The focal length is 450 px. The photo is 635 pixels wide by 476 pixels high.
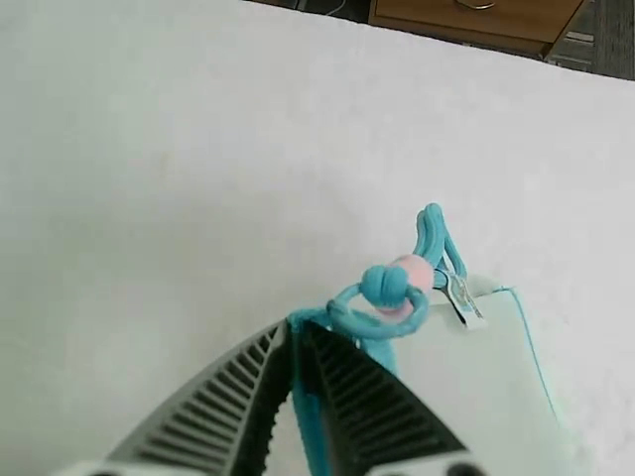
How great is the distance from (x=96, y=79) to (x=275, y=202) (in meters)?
0.16

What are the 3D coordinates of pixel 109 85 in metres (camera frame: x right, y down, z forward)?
(-0.147, -0.108, 0.317)

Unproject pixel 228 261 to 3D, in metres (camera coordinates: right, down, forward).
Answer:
(-0.056, 0.014, 0.281)

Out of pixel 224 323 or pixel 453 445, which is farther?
pixel 224 323

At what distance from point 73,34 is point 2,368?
0.773ft

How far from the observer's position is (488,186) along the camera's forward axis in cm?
29.6

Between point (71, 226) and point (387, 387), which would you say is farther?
point (71, 226)

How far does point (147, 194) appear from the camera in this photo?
0.29 m

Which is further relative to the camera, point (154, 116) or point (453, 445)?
point (154, 116)

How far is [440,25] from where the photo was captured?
44.02 inches

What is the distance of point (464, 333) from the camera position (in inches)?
10.54

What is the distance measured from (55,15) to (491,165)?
33.5 cm

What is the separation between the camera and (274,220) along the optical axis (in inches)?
11.37

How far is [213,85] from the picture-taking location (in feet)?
1.04

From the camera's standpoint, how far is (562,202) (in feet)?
0.96

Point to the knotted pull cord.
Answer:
(392,288)

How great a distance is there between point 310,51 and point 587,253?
232 millimetres

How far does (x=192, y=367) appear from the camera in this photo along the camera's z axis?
26.2 cm
